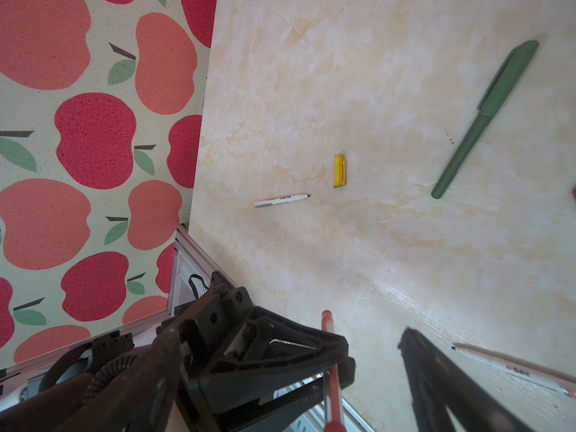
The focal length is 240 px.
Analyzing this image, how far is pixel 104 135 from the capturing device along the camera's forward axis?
1.648ft

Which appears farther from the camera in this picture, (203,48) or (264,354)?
(203,48)

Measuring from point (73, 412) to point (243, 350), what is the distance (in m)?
0.143

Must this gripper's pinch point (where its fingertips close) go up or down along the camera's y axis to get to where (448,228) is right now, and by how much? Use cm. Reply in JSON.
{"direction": "up", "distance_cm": 3.6}

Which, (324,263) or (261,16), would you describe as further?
(261,16)

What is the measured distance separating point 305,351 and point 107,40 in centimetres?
60.7

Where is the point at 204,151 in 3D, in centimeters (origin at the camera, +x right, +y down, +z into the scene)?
(-19.7, -14.4, 56.9)

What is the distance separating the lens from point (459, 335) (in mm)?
251

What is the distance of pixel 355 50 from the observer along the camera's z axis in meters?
0.303

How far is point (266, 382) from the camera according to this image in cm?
13.1

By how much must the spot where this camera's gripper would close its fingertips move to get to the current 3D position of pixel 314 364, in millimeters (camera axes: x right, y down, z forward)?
(14, 29, 39)

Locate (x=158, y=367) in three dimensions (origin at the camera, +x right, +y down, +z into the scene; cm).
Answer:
(-4.5, 4.9, 8.6)

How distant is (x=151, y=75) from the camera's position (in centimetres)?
52.1

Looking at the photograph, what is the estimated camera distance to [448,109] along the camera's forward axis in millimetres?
242

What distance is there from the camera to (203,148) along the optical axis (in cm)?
57.1

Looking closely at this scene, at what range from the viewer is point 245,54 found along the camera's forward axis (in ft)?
1.466

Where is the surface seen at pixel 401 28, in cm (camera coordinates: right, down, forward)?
(12.8, -19.7, 26.5)

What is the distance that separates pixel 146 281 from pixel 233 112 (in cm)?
53.1

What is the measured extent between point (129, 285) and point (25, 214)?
0.941ft

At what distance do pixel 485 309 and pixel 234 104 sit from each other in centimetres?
48.5

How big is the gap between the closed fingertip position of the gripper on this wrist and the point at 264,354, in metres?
0.070

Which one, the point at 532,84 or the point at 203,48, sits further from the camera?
the point at 203,48

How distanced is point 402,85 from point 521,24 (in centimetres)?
10.0

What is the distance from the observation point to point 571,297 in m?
0.197

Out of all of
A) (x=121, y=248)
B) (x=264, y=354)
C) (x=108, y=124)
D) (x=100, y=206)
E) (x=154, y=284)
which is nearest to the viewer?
(x=264, y=354)

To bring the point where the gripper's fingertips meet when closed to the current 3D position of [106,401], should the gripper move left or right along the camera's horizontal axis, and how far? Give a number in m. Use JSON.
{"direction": "left", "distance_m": 0.049}

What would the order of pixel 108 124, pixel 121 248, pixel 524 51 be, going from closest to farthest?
pixel 524 51
pixel 108 124
pixel 121 248
